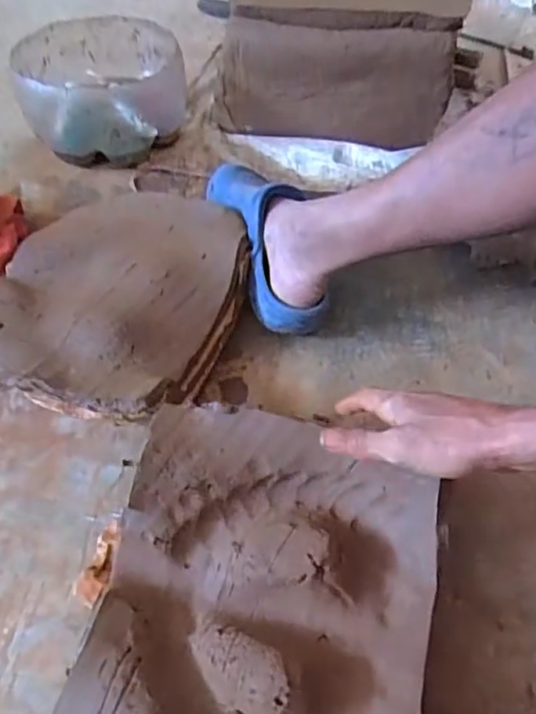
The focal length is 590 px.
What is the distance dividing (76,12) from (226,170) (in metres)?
0.843

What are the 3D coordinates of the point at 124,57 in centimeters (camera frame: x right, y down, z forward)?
(-23.8, -49.4, 99.6)

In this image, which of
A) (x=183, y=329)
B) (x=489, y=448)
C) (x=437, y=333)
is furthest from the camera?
(x=437, y=333)

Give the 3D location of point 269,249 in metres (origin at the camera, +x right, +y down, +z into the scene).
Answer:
(0.001, -0.120, 0.670)

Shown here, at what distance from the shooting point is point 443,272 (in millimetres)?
761

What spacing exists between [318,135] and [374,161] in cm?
10.7

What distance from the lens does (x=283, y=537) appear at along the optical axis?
18.30 inches

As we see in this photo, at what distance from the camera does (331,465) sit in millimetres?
505

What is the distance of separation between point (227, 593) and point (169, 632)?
0.171ft

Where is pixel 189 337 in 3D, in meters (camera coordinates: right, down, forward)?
(-0.082, -0.020, 0.612)

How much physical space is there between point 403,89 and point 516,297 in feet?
1.137

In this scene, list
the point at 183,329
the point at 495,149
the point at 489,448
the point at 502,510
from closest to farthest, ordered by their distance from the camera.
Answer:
the point at 489,448 → the point at 495,149 → the point at 502,510 → the point at 183,329

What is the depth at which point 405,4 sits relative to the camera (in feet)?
3.621

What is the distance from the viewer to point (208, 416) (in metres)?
0.515

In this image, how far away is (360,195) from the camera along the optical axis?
59.5 centimetres

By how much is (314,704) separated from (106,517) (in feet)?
0.829

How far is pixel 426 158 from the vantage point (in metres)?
0.528

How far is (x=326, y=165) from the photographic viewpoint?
87.2 centimetres

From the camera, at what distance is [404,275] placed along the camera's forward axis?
0.764 meters

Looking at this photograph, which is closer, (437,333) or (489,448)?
(489,448)

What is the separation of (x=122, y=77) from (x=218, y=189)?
423 millimetres

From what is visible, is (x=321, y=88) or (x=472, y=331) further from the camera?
(x=321, y=88)

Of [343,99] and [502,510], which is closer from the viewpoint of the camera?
[502,510]
